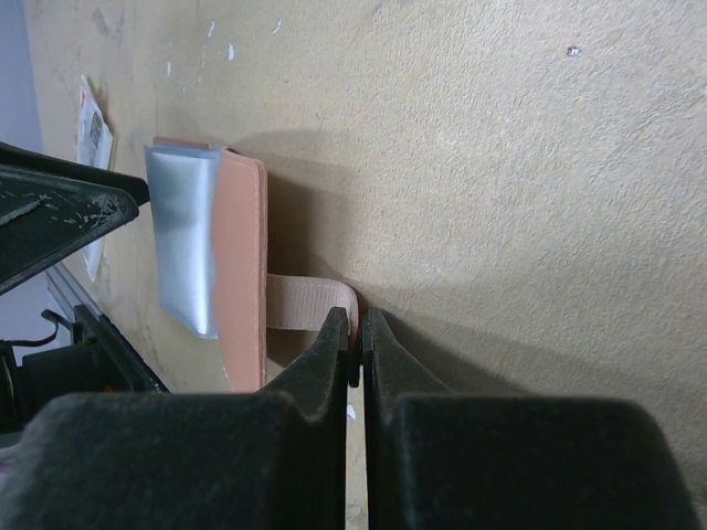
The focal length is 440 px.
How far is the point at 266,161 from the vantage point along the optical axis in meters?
0.19

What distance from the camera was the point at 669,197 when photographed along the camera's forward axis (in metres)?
0.09

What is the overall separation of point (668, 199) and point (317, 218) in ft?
0.37

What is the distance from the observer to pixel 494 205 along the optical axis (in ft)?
0.37

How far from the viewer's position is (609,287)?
96 mm

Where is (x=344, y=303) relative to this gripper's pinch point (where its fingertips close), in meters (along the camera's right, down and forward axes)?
(-0.005, -0.004, 0.007)

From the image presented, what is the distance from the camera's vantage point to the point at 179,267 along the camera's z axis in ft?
0.73

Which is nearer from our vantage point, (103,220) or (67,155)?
(103,220)

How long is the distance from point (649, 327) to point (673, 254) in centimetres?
1.6

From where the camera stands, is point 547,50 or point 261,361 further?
point 261,361

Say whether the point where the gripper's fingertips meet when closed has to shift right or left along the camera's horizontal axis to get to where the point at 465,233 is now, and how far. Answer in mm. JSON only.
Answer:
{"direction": "right", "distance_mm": 30}

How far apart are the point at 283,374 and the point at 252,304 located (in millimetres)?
72

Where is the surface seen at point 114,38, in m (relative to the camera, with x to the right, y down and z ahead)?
(-0.170, -0.161, 0.296)

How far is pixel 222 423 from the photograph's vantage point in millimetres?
33

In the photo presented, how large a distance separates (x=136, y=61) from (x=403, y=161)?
0.767ft

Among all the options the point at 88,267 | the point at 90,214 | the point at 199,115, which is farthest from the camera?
the point at 88,267

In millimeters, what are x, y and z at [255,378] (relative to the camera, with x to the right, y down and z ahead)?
(-39, 40, 162)

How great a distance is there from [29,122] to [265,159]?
0.52 meters

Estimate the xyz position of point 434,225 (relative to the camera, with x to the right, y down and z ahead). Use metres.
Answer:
(0.022, -0.013, 0.128)

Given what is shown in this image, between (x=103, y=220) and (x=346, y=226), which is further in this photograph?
(x=103, y=220)

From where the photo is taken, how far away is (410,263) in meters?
0.14

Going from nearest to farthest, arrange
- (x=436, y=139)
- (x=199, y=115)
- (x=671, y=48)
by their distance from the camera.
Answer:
1. (x=671, y=48)
2. (x=436, y=139)
3. (x=199, y=115)

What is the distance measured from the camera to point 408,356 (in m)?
0.10

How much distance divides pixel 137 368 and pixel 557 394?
0.36 m

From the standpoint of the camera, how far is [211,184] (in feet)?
0.62

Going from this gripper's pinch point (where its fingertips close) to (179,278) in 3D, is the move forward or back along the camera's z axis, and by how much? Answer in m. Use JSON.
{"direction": "forward", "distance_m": 0.074}

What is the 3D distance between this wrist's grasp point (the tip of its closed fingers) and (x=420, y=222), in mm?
40
